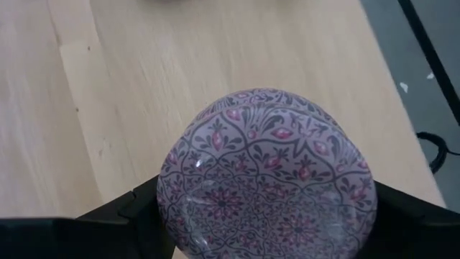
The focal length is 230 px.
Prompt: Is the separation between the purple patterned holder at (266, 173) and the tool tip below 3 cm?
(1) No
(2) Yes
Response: (1) No

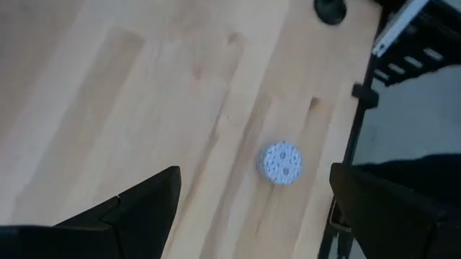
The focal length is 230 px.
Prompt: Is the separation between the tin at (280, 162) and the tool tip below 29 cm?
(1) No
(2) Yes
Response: (2) Yes

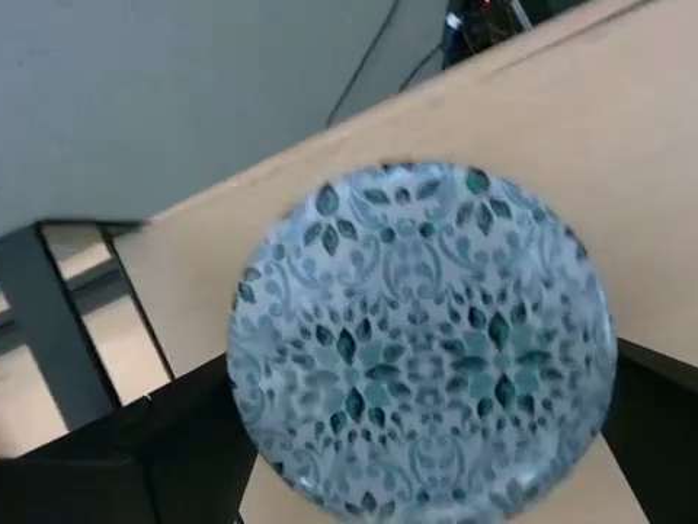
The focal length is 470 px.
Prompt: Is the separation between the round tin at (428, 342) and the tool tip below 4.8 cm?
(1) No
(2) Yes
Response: (2) Yes

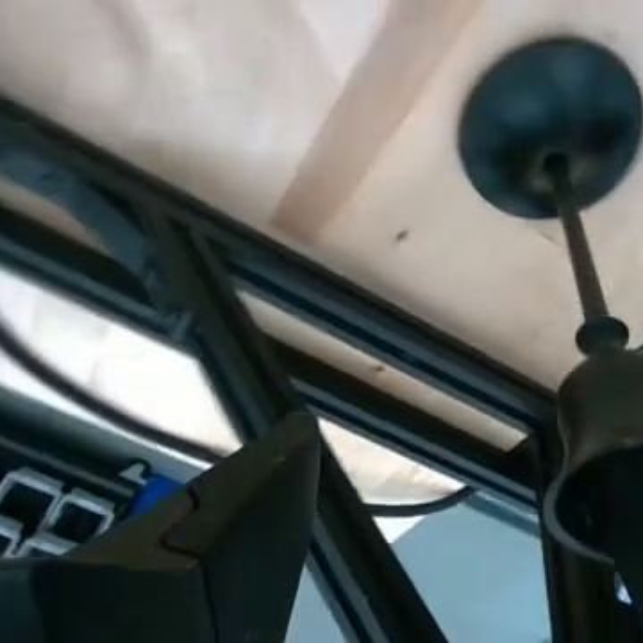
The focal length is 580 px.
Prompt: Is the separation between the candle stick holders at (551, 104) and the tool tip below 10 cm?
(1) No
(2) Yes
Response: (1) No

